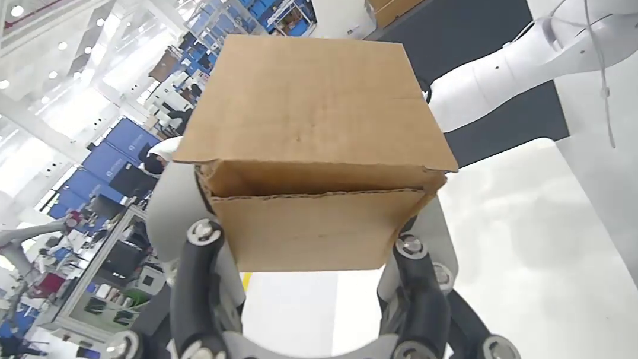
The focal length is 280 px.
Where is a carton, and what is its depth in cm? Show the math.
Pixel: (307, 125)
Edge pixels: (176, 153), (452, 153)
Size in pixels = 452 - 176 = 276 px
Physical size ≈ 8.3 cm
Distance = focal length · physical size / size in pixels = 280 · 8.3 / 276 = 8.4 cm
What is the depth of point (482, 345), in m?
0.07
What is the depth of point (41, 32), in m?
5.42
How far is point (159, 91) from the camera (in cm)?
450.8
